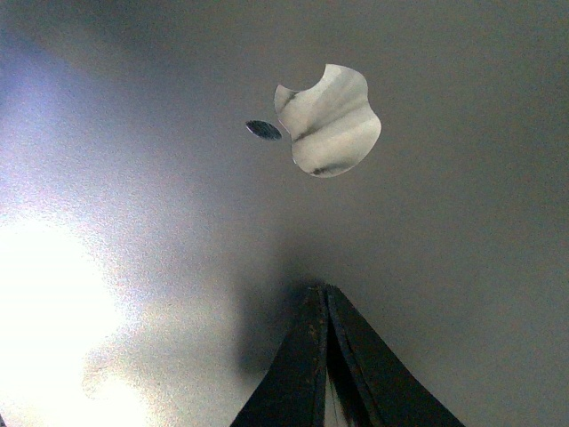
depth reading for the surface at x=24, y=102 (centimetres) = 9
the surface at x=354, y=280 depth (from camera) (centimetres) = 11
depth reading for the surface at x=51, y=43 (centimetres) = 9
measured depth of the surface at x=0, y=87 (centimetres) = 9
